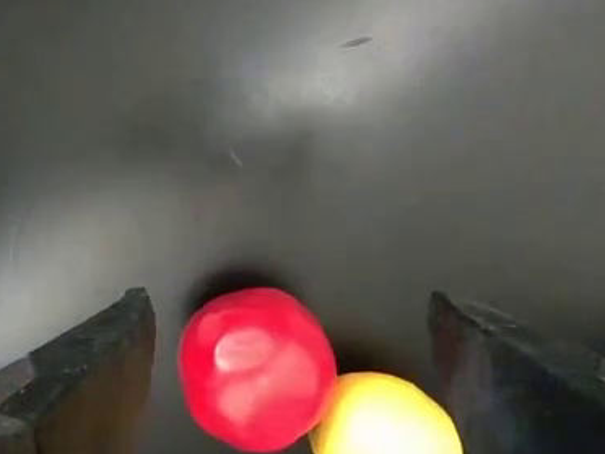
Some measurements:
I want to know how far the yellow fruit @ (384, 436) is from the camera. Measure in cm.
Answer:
23.4 cm or so.
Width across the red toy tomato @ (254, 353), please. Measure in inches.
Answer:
I'd put it at 2.5 in.
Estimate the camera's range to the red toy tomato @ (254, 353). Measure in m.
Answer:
Estimated at 0.213 m.
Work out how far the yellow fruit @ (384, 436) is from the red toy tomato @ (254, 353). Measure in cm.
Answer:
Approximately 7.6 cm.
